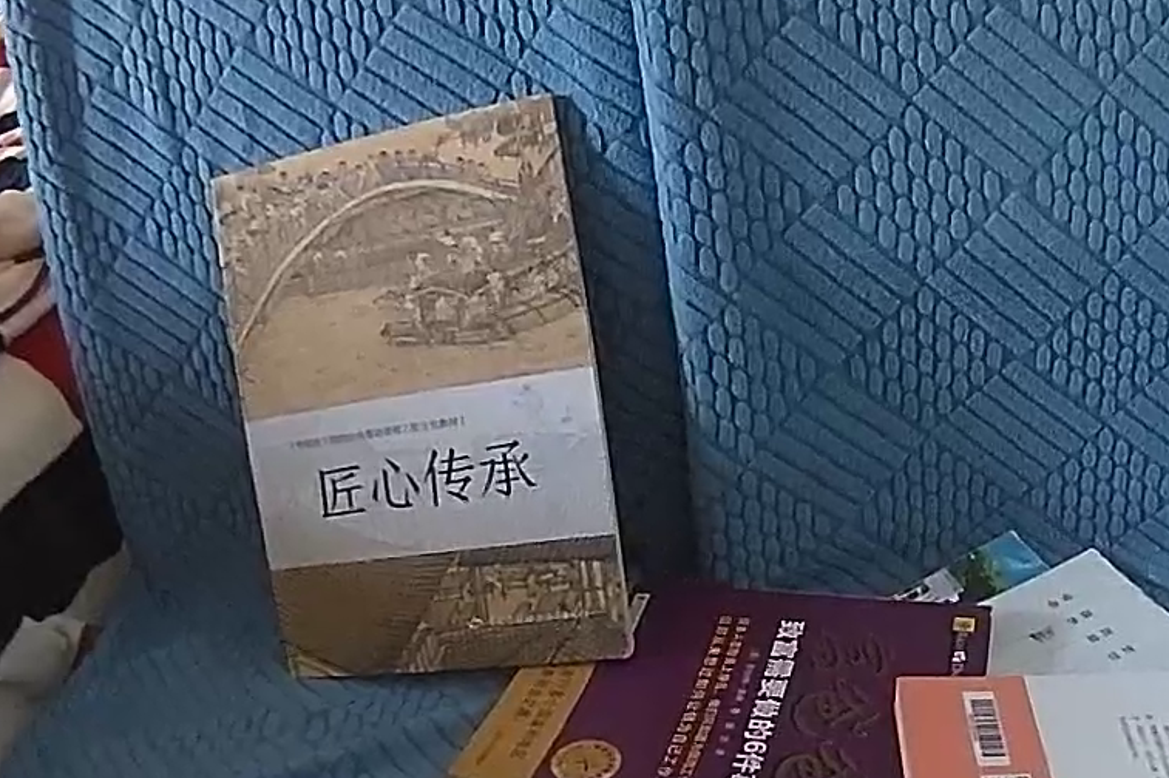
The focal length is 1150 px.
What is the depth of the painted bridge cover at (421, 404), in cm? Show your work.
Real size ≈ 25.9 cm
Opposite edges: (384, 133), (458, 667)
Apparent size = √((458 - 384)² + (667 - 133)²) = 539 px
Distance from the camera = focal length × real size / apparent size = 1150 × 25.9 / 539 = 55.3 cm
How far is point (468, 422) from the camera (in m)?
0.521
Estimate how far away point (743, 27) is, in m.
0.454
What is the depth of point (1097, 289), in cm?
50.0
